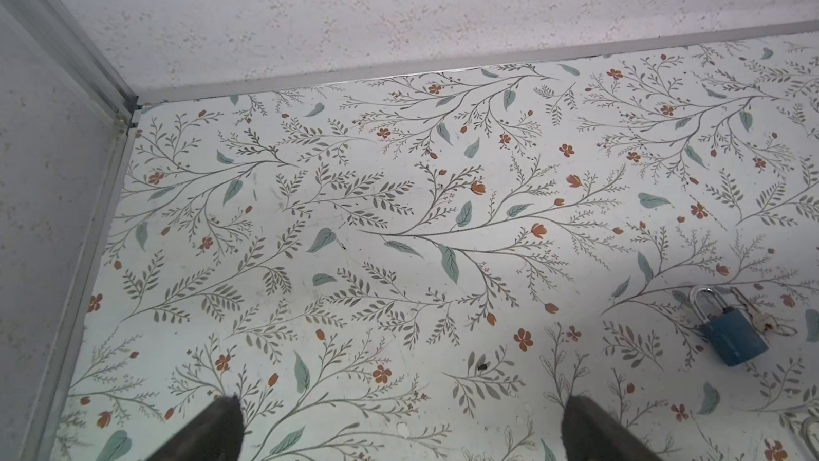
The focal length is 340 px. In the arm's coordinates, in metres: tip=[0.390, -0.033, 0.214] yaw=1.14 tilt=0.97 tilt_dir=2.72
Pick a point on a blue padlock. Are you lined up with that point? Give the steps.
Blue padlock: at (733, 335)
Where the gripper would land, going straight down: (402, 419)
Error right in the image ≈ 0.282 m
Error up in the image ≈ 0.057 m
Image right, in the arm's axes = (cos(yaw), sin(yaw)) = (cos(1.14), sin(1.14)) = (0.418, 0.909)
Image up, in the arm's axes = (-sin(yaw), cos(yaw)) = (-0.909, 0.418)
Move = error right * image right + error up * image up = 0.282 * (0.418, 0.909) + 0.057 * (-0.909, 0.418) = (0.066, 0.280) m
New position = tip + move = (0.390, -0.033) + (0.066, 0.280) = (0.456, 0.247) m
Distance to move = sqrt(0.066^2 + 0.280^2) = 0.288 m
Lined up (within 0.02 m)? 0.288 >= 0.02, so no
